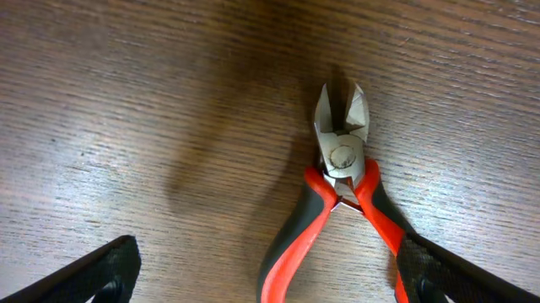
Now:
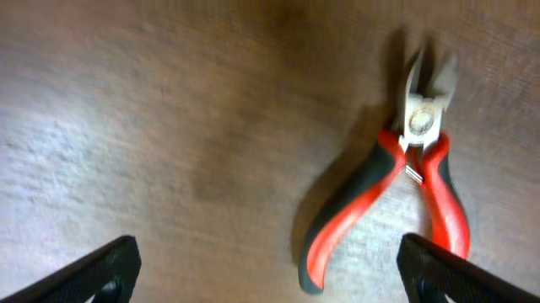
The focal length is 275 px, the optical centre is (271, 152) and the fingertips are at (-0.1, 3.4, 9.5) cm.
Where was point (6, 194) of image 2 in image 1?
out of view
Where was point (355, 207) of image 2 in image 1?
[301, 243]
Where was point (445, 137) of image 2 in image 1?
[373, 165]
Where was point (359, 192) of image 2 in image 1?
[300, 231]
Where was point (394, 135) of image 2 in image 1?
[317, 174]
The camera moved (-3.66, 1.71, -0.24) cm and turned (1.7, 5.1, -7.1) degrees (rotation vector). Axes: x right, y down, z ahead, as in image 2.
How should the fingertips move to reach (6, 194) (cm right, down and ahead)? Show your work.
Same point in image 1: out of view, so can't triangulate
Estimated depth ≈ 11.4 cm
Right of the camera = (x - centre x) * depth / focal length = (6 - 271) * 11.4 / 275 = -11.0 cm
Down from the camera = (y - centre y) * depth / focal length = (194 - 152) * 11.4 / 275 = 1.7 cm
From the fingertips = (right, down, depth) - fingertips = (-11.0, 1.7, 11.4) - (-0.1, 3.4, 9.5) = (-10.9, -1.7, 1.9) cm
Between the fingers? no
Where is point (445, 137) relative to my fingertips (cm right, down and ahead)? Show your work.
Same point in image 1: (373, 165)
Lens distortion: small
Without the rotation = (373, 165) rotated by (-1.7, -5.1, 7.1) degrees = (343, 183)
Shift in x = 343 - 445 = -102 px
Pixels from centre = 343 - 271 = 72 px
Depth = (focal length * move right - pixels from centre * move ahead) / shift = (275 * (-3.66) - 72 * (-0.24)) / (-102) = (-1006.5 - (-17.28)) / (-102) = -989.22 / (-102) = 9.7 cm
Right of the camera = (x - centre x) * depth / focal length = (445 - 271) * 9.7 / 275 = 6.1 cm
Down from the camera = (y - centre y) * depth / focal length = (137 - 152) * 9.7 / 275 = -0.5 cm
From the fingertips = (right, down, depth) - fingertips = (6.1, -0.5, 9.7) - (-0.1, 3.4, 9.5) = (6.2, -3.9, 0.2) cm
Between the fingers? no
